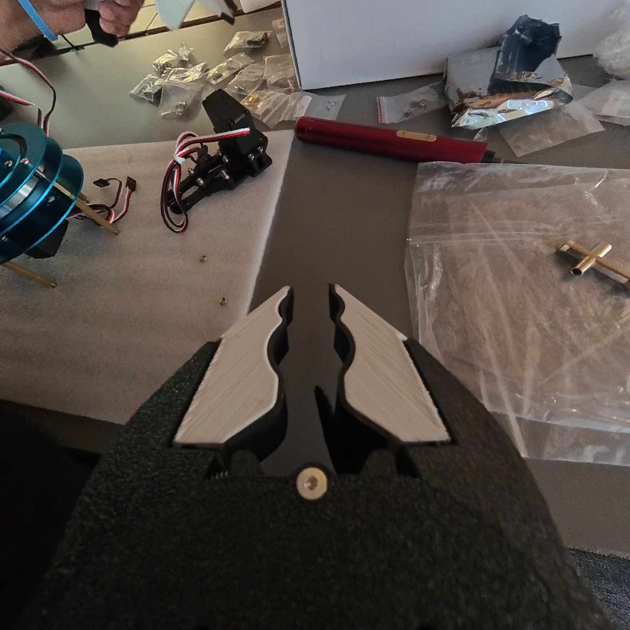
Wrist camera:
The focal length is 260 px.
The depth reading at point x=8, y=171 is 18.6 cm.
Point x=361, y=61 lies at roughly 25.6 cm from the camera.
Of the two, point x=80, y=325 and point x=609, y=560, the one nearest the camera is point x=80, y=325.
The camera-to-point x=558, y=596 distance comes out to 4.1 cm.
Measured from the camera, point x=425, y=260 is 18.3 cm away.
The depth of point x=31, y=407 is 19.5 cm.
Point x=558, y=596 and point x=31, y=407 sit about 29.2 cm from each other.
